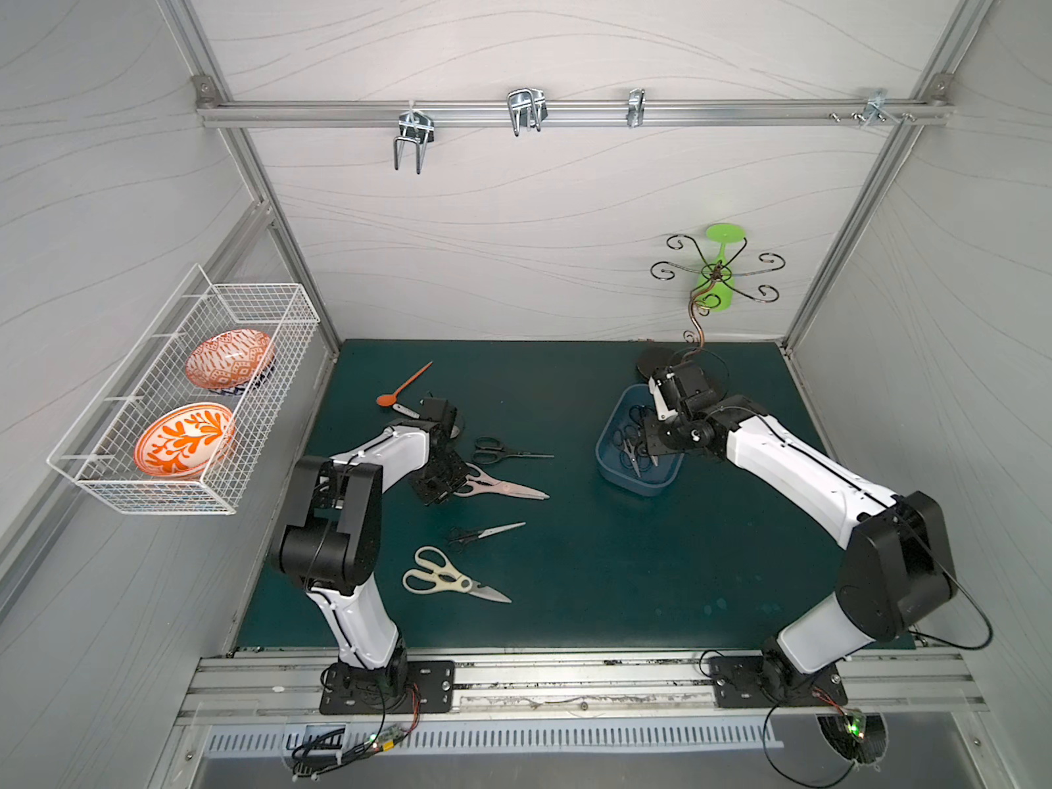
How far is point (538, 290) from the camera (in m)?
1.161
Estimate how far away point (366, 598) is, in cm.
57.0
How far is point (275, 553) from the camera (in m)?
0.494
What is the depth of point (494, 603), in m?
0.834
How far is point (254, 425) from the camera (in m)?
0.646
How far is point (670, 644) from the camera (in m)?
0.797
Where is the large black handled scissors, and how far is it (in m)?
(488, 451), 1.030 m
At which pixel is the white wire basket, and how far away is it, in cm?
(187, 423), 64.7 cm
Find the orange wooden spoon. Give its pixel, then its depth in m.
(390, 400), 1.117 m
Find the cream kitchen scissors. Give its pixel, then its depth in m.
(437, 572), 0.861 m
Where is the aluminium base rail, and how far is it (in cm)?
(223, 686), 76.3 cm
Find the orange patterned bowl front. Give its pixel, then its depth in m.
(185, 440), 0.646 m
